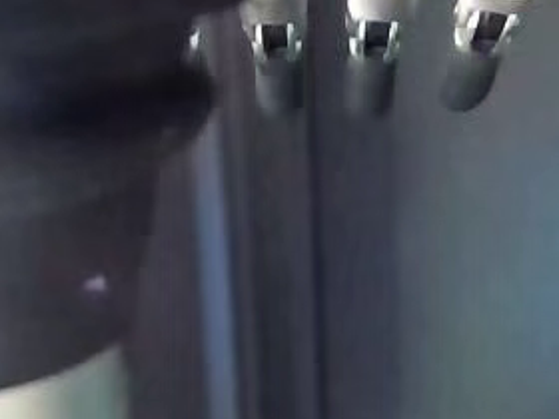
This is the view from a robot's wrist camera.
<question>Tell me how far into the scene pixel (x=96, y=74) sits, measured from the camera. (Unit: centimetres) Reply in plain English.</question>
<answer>I'd say 5.6 centimetres.</answer>
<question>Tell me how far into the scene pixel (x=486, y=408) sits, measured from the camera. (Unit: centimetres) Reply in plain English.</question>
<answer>I'd say 33.4 centimetres.</answer>
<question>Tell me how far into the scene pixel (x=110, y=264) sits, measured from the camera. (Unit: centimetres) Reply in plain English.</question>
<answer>I'd say 6.7 centimetres.</answer>
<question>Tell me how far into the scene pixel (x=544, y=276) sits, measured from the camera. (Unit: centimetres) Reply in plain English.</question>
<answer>I'd say 30.9 centimetres.</answer>
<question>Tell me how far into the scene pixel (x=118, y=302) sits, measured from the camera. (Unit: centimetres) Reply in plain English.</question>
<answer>I'd say 7.1 centimetres.</answer>
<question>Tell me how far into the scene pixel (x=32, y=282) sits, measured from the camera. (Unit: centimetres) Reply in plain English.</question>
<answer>I'd say 6.2 centimetres.</answer>
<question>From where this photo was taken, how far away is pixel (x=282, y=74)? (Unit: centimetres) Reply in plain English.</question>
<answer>The depth is 17.6 centimetres.</answer>
